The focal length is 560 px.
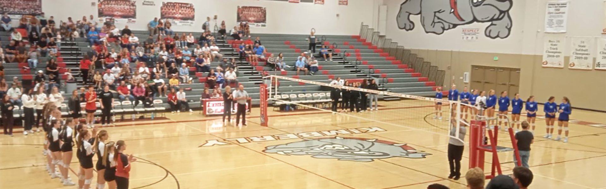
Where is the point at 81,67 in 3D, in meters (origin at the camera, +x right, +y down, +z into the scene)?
(-10.05, -1.24, 25.25)

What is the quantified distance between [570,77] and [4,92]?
1053 inches

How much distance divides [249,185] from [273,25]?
25.6 m

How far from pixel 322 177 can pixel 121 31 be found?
2155 centimetres

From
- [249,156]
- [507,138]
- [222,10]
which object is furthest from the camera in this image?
[222,10]

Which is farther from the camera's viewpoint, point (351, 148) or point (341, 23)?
point (341, 23)

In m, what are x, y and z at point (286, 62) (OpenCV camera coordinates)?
(-0.97, -1.94, 33.34)

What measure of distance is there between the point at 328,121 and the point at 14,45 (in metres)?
15.3

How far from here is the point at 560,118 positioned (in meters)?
19.0

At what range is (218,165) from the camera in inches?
566

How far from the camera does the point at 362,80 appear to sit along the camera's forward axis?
107 ft

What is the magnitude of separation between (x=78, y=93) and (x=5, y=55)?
218 inches

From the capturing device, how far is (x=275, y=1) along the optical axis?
121 feet

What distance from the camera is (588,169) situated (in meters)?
14.8

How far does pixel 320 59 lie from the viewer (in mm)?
35188

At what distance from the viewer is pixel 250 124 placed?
21703 millimetres

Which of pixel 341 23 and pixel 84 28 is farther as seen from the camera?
pixel 341 23

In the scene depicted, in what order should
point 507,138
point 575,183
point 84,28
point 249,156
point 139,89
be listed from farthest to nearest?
point 84,28 > point 139,89 > point 507,138 > point 249,156 > point 575,183

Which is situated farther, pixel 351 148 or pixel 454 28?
pixel 454 28

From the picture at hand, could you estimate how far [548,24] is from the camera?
30062 mm

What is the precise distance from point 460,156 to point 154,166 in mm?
7559

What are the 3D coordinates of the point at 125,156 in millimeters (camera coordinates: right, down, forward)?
(-3069, 1067, 9625)

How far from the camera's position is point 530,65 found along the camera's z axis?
31.1m
